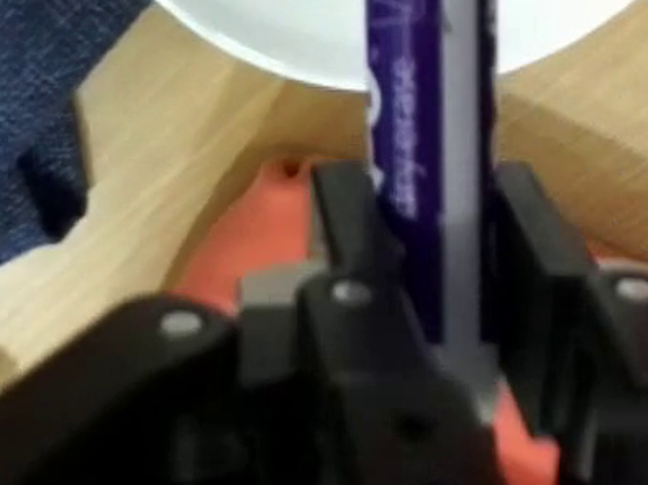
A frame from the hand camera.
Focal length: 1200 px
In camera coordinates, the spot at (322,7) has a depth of 12in.
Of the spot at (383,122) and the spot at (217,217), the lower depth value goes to the spot at (383,122).
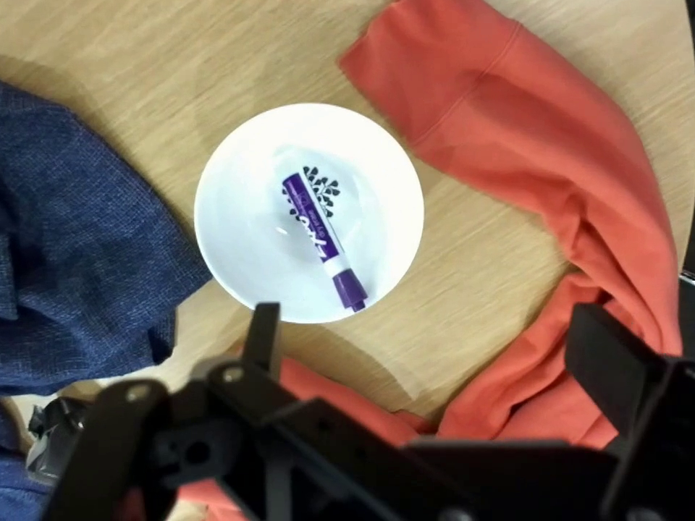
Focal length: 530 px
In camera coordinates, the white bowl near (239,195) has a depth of 15in.
